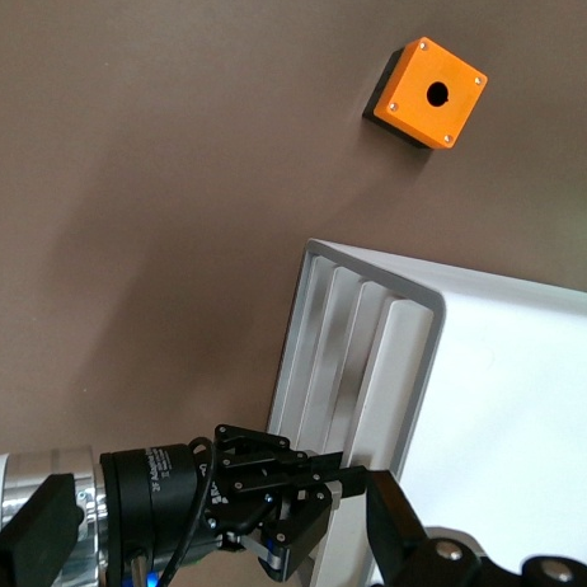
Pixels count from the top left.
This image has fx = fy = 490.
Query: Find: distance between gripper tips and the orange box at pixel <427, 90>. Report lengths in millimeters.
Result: 419 mm, roughly.
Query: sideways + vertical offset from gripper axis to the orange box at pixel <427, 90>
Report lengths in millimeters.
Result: Shift 173 mm to the right and 219 mm up.
